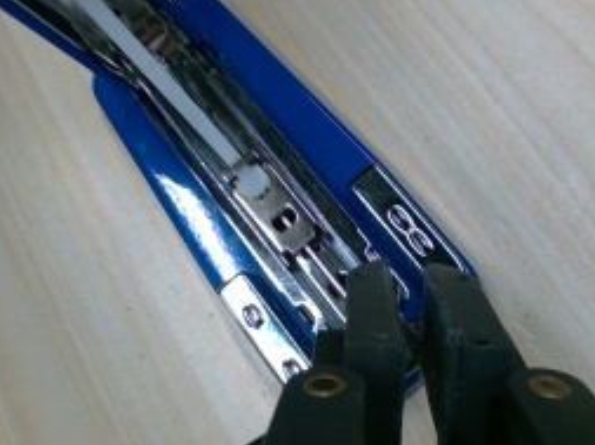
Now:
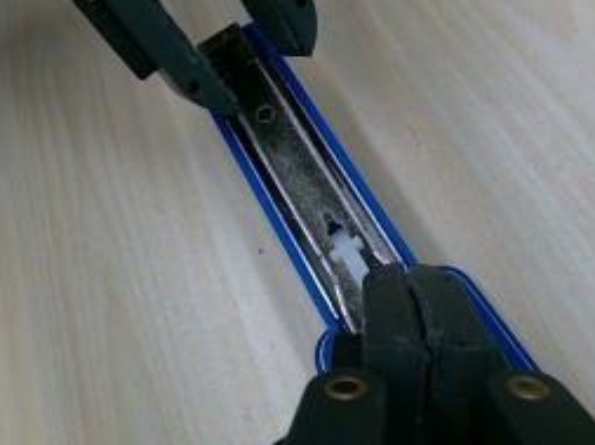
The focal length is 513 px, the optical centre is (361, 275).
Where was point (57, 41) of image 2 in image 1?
out of view
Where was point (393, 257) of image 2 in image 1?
moved
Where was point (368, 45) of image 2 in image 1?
out of view
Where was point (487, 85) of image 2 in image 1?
out of view
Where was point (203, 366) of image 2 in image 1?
[10, 135]
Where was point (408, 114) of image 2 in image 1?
out of view
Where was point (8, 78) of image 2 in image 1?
out of view
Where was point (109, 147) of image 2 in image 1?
out of view
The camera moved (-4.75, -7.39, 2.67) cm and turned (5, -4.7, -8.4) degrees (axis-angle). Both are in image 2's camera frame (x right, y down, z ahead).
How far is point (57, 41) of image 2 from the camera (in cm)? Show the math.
In image 1: out of view, so can't triangulate
Depth ≈ 20.5 cm
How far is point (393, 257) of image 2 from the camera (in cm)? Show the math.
In image 1: it moved, so can't triangulate
Depth ≈ 10.5 cm
